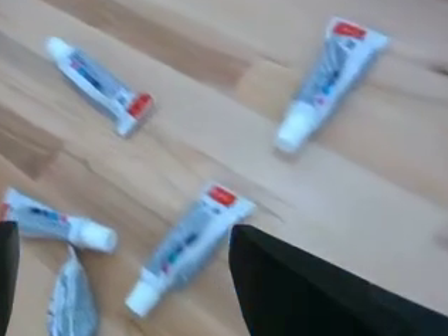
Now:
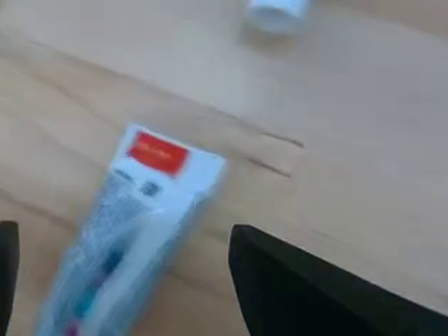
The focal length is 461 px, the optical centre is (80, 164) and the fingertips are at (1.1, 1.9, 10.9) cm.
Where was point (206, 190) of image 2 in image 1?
[242, 215]
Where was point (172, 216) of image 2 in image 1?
[223, 224]
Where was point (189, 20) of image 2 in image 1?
[248, 139]
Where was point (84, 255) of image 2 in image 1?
[178, 234]
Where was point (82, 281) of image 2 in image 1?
[175, 245]
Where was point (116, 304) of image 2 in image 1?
[188, 260]
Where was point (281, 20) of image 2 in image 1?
[288, 147]
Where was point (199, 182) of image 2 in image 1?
[240, 211]
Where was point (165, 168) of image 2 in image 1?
[224, 202]
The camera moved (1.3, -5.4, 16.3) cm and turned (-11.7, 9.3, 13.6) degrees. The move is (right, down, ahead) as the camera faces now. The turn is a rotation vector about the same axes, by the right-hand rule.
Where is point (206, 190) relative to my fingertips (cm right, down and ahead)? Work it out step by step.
Same point in image 1: (242, 215)
Lens distortion: small
Without the rotation = (242, 215) rotated by (11.7, -9.3, -13.6) degrees = (159, 92)
Shift in y = 92 − 190 = -98 px
Pixels from centre = 92 − 164 = -72 px
Depth = (focal length × move down − pixels from centre × move ahead) ÷ shift = (461 × (-5.4) − (-72) × 16.3) ÷ (-98) = (-2489.4 − (-1173.6)) ÷ (-98) = -1315.8 ÷ (-98) = 13.4 cm
Right of the camera = (x − centre x) × depth ÷ focal length = (206 − 80) × 13.4 ÷ 461 = 3.7 cm
Down from the camera = (y − centre y) × depth ÷ focal length = (190 − 164) × 13.4 ÷ 461 = 0.8 cm
From the fingertips = (right, down, depth) − fingertips = (3.7, 0.8, 13.4) − (1.1, 1.9, 10.9) = (2.6, -1.1, 2.5) cm
Is that point where the fingertips would close? no
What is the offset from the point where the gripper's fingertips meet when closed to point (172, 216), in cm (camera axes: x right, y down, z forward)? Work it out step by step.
Same point in image 1: (223, 224)
Lens distortion: small
Without the rotation = (223, 224) rotated by (11.7, -9.3, -13.6) degrees = (143, 104)
Shift in y = 104 − 216 = -112 px
Pixels from centre = 104 − 164 = -60 px
Depth = (focal length × move down − pixels from centre × move ahead) ÷ shift = (461 × (-5.4) − (-60) × 16.3) ÷ (-112) = (-2489.4 − (-978)) ÷ (-112) = -1511.4 ÷ (-112) = 13.5 cm
Right of the camera = (x − centre x) × depth ÷ focal length = (172 − 80) × 13.5 ÷ 461 = 2.7 cm
Down from the camera = (y − centre y) × depth ÷ focal length = (216 − 164) × 13.5 ÷ 461 = 1.5 cm
From the fingertips = (right, down, depth) − fingertips = (2.7, 1.5, 13.5) − (1.1, 1.9, 10.9) = (1.6, -0.4, 2.6) cm
Is that point where the fingertips would close? no
